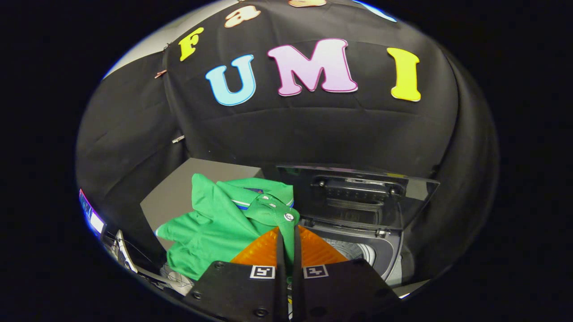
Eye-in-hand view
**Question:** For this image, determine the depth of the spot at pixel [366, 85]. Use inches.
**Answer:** 18.3 in

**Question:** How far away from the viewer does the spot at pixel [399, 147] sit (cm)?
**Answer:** 59.9 cm

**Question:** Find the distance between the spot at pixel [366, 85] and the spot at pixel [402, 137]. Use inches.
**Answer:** 13.7 in

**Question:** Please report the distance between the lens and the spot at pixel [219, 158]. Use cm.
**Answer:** 106.6 cm

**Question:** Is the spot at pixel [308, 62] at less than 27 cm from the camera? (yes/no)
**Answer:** no

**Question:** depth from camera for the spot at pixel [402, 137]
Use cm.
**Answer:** 55.8 cm

